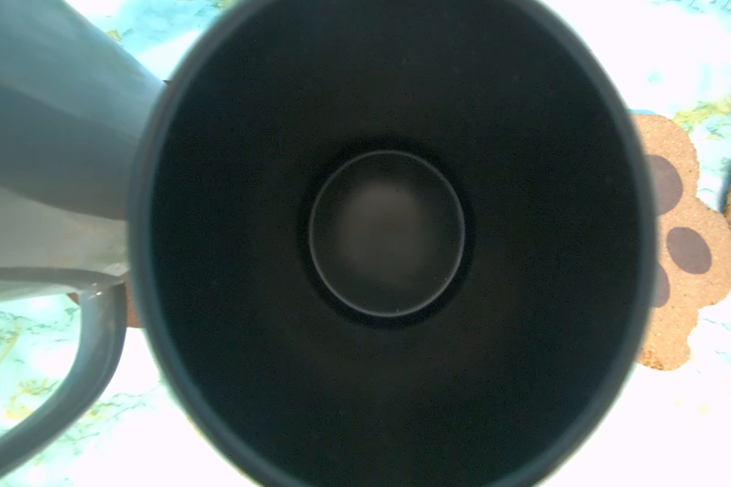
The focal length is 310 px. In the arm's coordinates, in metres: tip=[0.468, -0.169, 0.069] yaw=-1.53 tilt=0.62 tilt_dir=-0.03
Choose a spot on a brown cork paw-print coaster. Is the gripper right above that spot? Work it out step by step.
Brown cork paw-print coaster: pixel (696, 246)
Going straight down, the gripper lands at: (376, 344)
Error right in the picture ~ 0.160 m
Error up in the picture ~ 0.043 m
Picture right, in the arm's axes = (cos(yaw), sin(yaw)) = (cos(-1.53), sin(-1.53)) = (0.041, -0.999)
Picture up, in the arm's axes = (-sin(yaw), cos(yaw)) = (0.999, 0.041)
Move = error right * picture right + error up * picture up = 0.160 * (0.041, -0.999) + 0.043 * (0.999, 0.041) = (0.050, -0.158) m
Goal = tip + move = (0.468, -0.169) + (0.050, -0.158) = (0.518, -0.327) m
Length of the move = sqrt(0.050**2 + (-0.158)**2) = 0.166 m
Lined up (within 0.02 m)? 0.166 >= 0.02, so no
